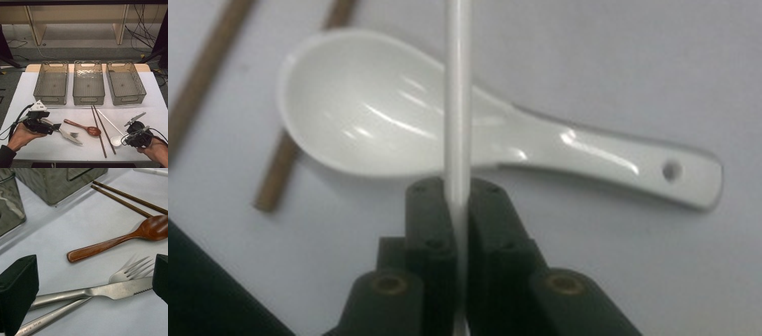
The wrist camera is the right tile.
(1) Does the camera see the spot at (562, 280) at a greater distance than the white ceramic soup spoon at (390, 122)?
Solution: No
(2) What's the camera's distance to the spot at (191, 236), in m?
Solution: 0.139m
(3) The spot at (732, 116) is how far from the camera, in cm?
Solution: 14.8cm
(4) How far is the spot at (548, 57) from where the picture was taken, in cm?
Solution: 14.7cm
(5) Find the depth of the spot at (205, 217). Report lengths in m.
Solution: 0.139m
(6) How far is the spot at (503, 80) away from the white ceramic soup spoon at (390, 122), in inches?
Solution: 1.6in
